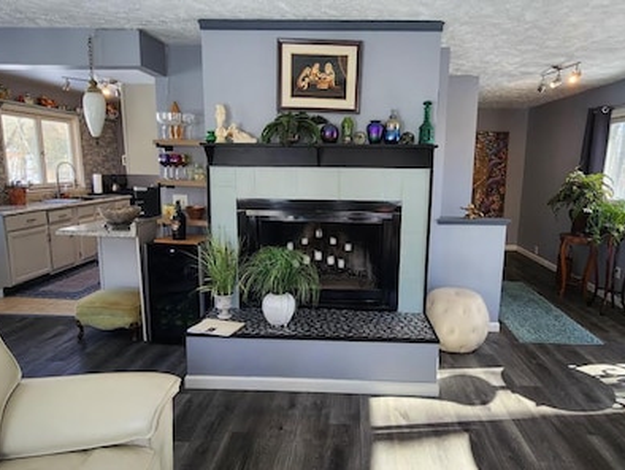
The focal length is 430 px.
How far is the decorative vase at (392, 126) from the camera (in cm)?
294.3
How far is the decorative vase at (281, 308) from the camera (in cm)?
280.3
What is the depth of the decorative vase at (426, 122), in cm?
295.5
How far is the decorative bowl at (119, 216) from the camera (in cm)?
331.4
